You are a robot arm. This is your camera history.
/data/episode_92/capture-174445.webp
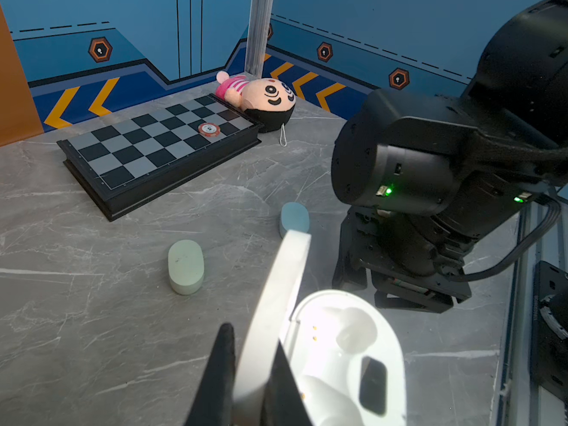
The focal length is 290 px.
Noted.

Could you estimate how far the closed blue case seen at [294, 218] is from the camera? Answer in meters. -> 0.405 m, roughly.
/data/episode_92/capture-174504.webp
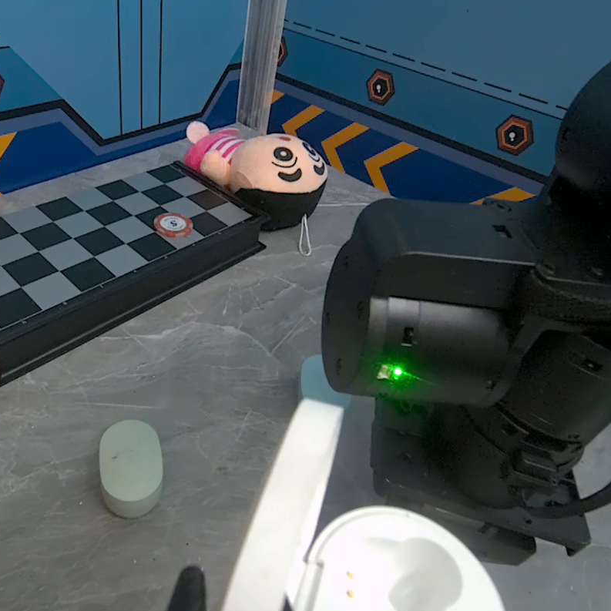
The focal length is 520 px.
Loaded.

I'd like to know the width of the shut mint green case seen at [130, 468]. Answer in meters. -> My estimate is 0.041 m.
